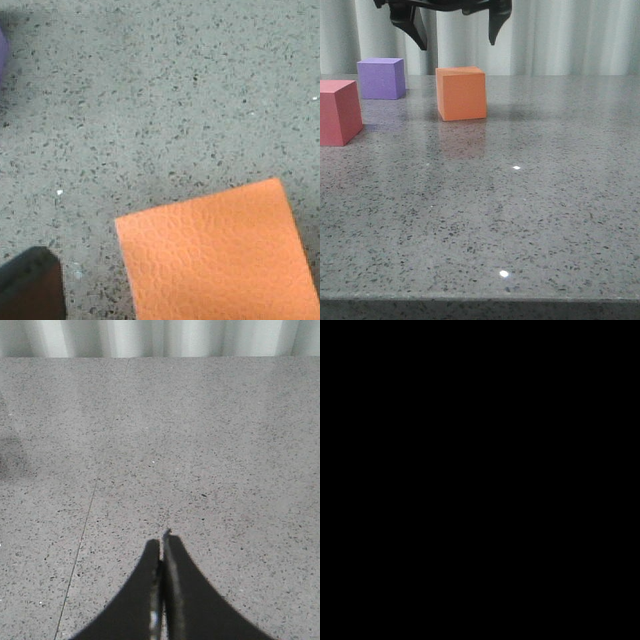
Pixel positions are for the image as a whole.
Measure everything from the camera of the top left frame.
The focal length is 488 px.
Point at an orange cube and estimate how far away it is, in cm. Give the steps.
Position in the image: (220, 286)
Edges: (135, 313), (306, 259)
Size in pixels = √((306 - 135)² + (313 - 259)²) = 179 px
Real size ≈ 5.7 cm
Distance = focal length · real size / size in pixels = 488 · 5.7 / 179 = 15.5 cm
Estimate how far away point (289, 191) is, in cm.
23.9
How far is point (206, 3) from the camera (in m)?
0.28
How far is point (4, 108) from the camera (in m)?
0.25
